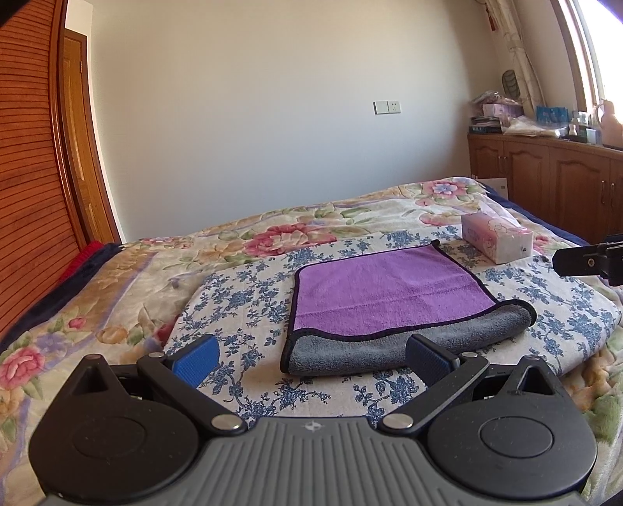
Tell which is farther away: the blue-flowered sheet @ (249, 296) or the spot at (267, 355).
blue-flowered sheet @ (249, 296)
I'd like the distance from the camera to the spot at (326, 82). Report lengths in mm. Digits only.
1493
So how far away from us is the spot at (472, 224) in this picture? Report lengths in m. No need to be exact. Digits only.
0.52
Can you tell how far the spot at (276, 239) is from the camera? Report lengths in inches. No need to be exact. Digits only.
33
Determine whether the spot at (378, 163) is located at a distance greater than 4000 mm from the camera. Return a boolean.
False
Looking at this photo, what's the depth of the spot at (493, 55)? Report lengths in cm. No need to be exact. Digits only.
139
